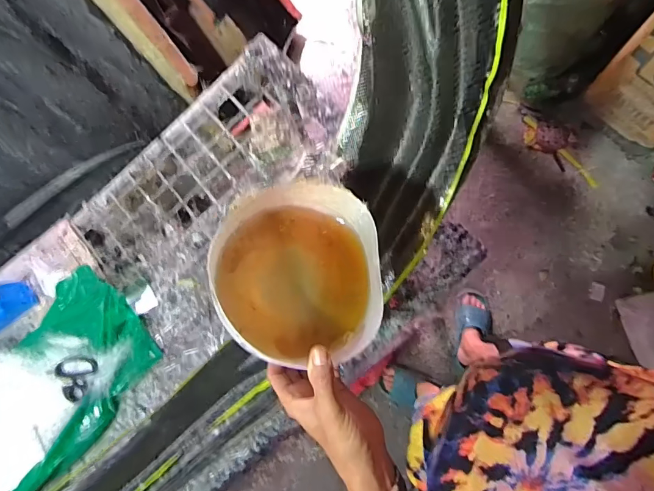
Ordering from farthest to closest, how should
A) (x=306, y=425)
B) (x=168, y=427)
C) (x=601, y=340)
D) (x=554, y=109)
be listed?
(x=554, y=109) > (x=601, y=340) > (x=168, y=427) > (x=306, y=425)

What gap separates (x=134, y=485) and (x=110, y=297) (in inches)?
13.34

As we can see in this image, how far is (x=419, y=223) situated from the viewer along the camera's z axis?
57.8 cm

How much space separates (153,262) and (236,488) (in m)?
1.02

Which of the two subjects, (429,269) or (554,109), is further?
(554,109)

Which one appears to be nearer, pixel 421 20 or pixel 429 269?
pixel 421 20

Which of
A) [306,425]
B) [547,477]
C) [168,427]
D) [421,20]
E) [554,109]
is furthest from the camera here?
[554,109]

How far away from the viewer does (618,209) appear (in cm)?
155.8

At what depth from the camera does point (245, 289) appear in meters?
0.44

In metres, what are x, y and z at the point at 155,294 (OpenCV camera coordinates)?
(-0.350, 0.098, 0.832)

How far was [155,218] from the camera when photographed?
86.4 centimetres

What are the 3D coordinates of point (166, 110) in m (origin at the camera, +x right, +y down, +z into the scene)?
(-0.614, -0.514, 1.563)

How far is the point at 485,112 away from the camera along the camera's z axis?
1.623 ft

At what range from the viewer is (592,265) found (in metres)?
1.52

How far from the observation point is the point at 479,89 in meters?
0.47

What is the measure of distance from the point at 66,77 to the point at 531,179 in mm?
1690

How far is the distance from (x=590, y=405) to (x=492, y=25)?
0.35 metres

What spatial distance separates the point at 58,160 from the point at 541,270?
1.81m

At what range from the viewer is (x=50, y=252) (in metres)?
0.90

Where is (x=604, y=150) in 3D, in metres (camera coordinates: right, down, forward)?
(1.000, -0.344, 1.569)

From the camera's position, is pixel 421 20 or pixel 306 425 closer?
pixel 306 425

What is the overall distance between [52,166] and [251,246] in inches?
55.83

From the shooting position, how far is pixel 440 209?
549 millimetres
